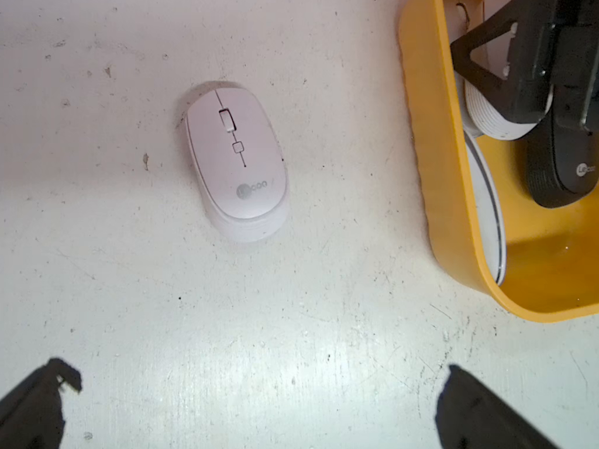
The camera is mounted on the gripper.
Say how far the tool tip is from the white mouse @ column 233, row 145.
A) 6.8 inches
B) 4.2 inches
A)
